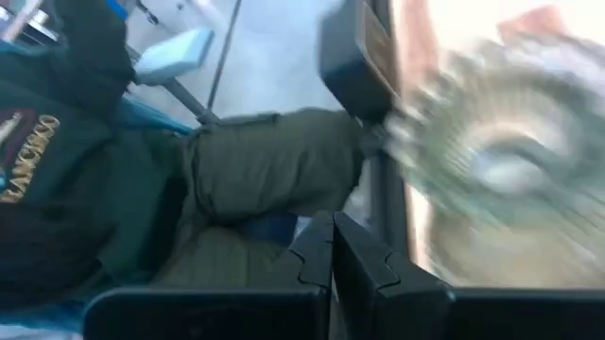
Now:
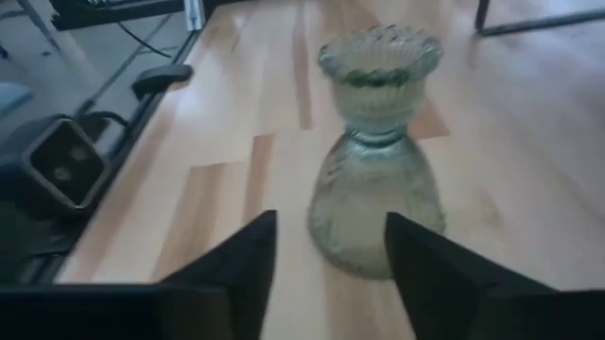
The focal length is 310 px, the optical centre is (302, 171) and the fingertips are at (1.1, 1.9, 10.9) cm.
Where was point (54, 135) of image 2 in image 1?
[368, 26]
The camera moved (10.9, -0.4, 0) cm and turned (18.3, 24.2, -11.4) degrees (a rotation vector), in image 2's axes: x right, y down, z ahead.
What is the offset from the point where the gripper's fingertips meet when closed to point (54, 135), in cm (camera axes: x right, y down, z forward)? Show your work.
Match in image 1: (368, 26)
Lens distortion: small
Corrected for the turn = (368, 26) rotated by (-18.3, -24.2, 11.4) degrees = (250, 137)
Parallax in x = 250 - 54 = 196 px
Pixels from centre = 250 - 302 = -52 px
Depth = (focal length · move right - pixels from centre · move ahead) / parallax = (310 · 10.9 - (-52) · 0) / 196 = (3379 - 0) / 196 = 3379 / 196 = 17.2 cm
Right of the camera = (x - centre x) · depth / focal length = (54 - 302) · 17.2 / 310 = -13.8 cm
Down from the camera = (y - centre y) · depth / focal length = (135 - 171) · 17.2 / 310 = -2.0 cm
Offset = (right, down, depth) - fingertips = (-13.8, -2.0, 17.2) - (1.1, 1.9, 10.9) = (-14.9, -3.9, 6.3) cm
Between the fingers? no
